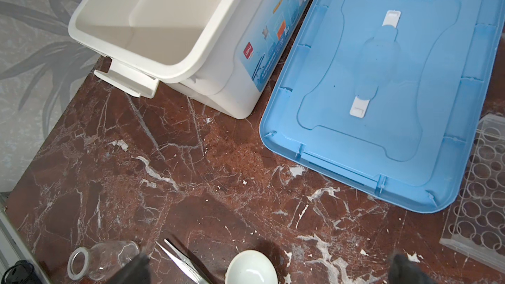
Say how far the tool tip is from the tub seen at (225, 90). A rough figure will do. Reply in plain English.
Measured from the fingertips, the tub seen at (225, 90) is 0.22 m away.
